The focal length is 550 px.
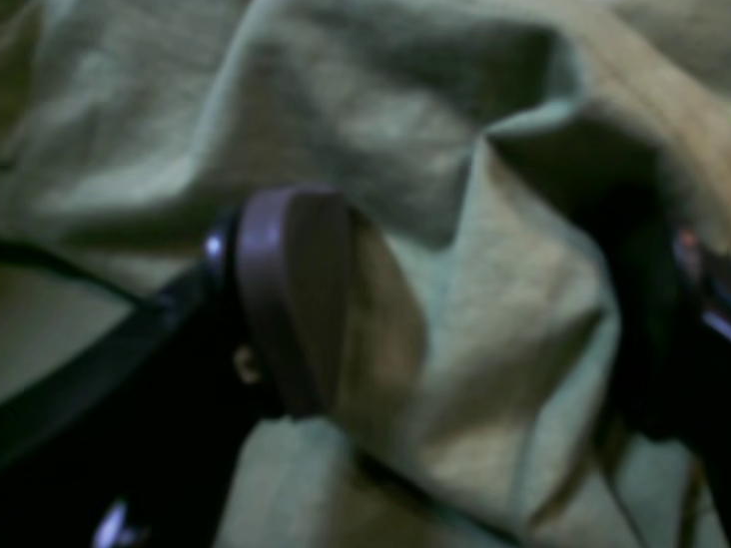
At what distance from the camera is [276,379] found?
9.0 cm

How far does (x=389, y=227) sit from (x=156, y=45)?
6.8cm

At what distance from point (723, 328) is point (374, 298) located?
0.061 meters

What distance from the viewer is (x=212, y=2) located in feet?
0.423

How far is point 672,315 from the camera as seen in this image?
0.074 m

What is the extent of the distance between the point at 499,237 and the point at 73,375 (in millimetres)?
65

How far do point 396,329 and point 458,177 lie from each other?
0.031 metres

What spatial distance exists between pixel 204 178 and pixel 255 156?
0.038 ft

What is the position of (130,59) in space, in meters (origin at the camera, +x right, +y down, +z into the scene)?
(-0.050, -0.047, 0.132)

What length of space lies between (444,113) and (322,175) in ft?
0.093

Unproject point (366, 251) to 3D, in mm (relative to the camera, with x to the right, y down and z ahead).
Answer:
(1, -5, 110)

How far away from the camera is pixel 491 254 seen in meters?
0.096

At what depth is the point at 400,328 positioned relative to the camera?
104 millimetres

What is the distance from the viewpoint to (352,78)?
11.0 cm

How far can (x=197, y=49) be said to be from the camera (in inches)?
5.09

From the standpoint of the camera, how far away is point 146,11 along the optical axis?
0.433 feet

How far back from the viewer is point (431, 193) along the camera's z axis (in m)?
0.105

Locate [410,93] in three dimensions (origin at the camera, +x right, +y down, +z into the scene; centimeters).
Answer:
(0.9, -3.5, 10.7)
